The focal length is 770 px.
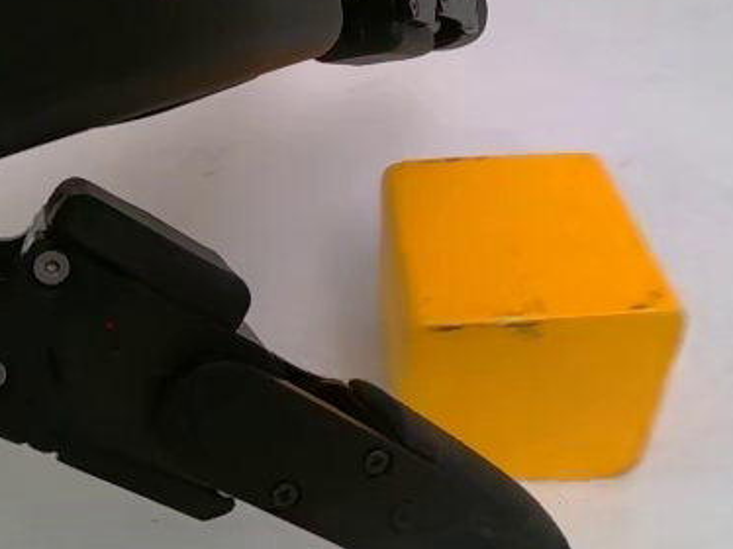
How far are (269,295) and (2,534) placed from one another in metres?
0.085

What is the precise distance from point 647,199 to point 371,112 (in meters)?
0.092

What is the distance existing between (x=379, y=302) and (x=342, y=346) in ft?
0.056

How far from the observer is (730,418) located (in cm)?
18.0

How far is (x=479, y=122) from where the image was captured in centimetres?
26.0

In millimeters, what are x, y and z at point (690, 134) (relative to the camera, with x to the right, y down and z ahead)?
(101, -45, 252)

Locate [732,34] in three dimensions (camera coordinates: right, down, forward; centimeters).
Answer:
(13.4, -8.9, 29.3)

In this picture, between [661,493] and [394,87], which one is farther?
[394,87]

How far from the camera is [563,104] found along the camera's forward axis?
265mm

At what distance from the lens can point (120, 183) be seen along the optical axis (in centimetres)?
23.9

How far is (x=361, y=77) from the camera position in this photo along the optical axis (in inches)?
11.01

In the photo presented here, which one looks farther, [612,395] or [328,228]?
[328,228]

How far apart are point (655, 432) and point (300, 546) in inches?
3.17

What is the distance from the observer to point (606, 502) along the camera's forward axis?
16.6 centimetres

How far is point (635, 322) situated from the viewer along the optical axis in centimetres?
13.6

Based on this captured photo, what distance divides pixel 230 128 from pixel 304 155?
0.031 m

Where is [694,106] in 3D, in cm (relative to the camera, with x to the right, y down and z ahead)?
(10.7, -5.6, 26.2)

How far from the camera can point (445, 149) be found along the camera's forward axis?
24.9 centimetres

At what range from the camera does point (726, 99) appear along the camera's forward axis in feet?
0.867

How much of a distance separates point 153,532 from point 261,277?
2.95 inches
